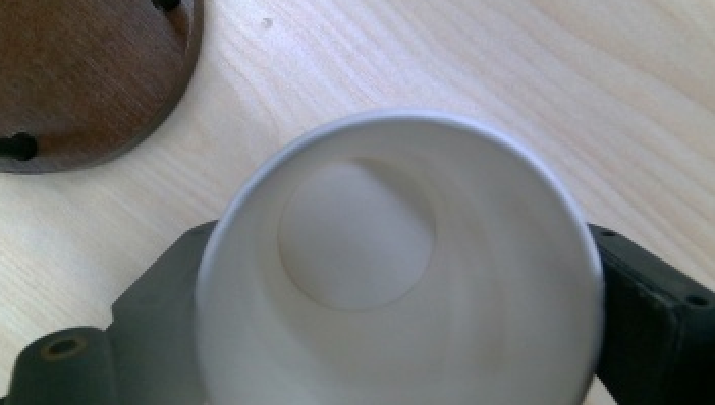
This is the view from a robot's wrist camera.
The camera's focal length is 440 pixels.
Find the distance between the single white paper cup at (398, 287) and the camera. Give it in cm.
That's 15.2cm.

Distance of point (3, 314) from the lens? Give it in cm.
The camera is 15.2cm from point (3, 314).

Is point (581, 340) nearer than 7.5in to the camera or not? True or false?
True

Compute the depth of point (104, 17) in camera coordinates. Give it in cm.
Estimated at 13.3cm.

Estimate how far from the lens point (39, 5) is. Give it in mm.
Point (39, 5) sits about 132mm away.

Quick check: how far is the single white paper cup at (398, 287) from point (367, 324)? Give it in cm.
Around 2.2cm, point to point.

